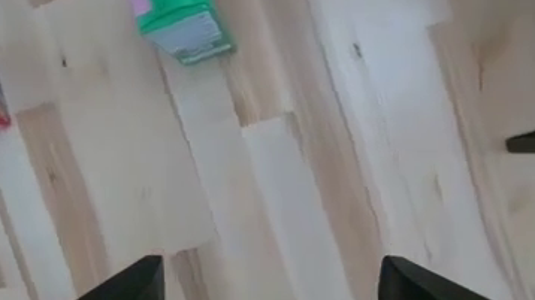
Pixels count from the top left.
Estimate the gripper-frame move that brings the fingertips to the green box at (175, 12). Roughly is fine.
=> Go 4 cm left, 6 cm up and 18 cm forward.
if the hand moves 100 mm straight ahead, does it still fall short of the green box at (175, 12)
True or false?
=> true
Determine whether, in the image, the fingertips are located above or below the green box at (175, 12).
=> The fingertips appear below the green box at (175, 12) in the image.
